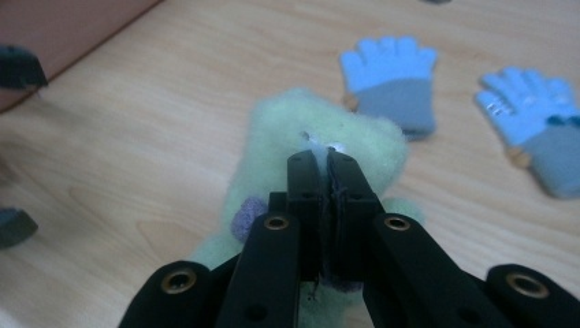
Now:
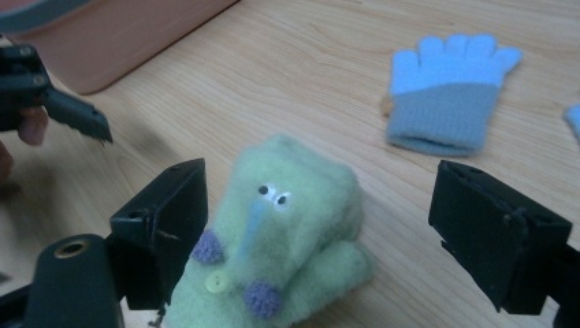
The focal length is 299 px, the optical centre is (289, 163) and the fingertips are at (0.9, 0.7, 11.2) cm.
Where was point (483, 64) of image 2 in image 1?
[413, 62]
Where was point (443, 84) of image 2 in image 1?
[391, 80]
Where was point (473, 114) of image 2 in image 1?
[422, 104]
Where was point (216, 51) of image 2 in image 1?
[155, 56]
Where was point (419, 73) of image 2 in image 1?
[368, 71]
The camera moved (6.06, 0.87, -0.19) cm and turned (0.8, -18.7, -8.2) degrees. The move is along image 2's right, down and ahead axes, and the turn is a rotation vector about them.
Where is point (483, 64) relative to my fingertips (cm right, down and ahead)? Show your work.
In image 1: (413, 62)
Lens distortion: small
Corrected for the turn = (413, 62) rotated by (-0.8, 18.7, 8.2) degrees = (567, 74)
Shift in x = 567 - 483 = 84 px
Pixels from centre = 567 - 289 = 278 px
Depth = (focal length × move right - pixels from centre × move ahead) / shift = (299 × 6.06 - 278 × (-0.19)) / 84 = (1811.94 - (-52.82)) / 84 = 1864.76 / 84 = 22.2 cm
Right of the camera ≈ 14.6 cm
Down from the camera ≈ -7.4 cm
Offset = (right, down, depth) - fingertips = (14.6, -7.4, 22.2) - (0.9, 0.7, 11.2) = (13.7, -8.1, 11.0) cm
If I closed now, would that point be between the fingertips? no
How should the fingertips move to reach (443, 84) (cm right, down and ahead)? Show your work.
In image 1: (391, 80)
Lens distortion: small
Corrected for the turn = (391, 80) rotated by (-0.8, 18.7, 8.2) degrees = (532, 95)
Shift in x = 532 - 443 = 89 px
Pixels from centre = 532 - 289 = 243 px
Depth = (focal length × move right - pixels from centre × move ahead) / shift = (299 × 6.06 - 243 × (-0.19)) / 89 = (1811.94 - (-46.17)) / 89 = 1858.11 / 89 = 20.9 cm
Right of the camera ≈ 10.9 cm
Down from the camera ≈ -5.6 cm
Offset = (right, down, depth) - fingertips = (10.9, -5.6, 20.9) - (0.9, 0.7, 11.2) = (10.0, -6.3, 9.7) cm
If I closed now, would that point be between the fingertips? no
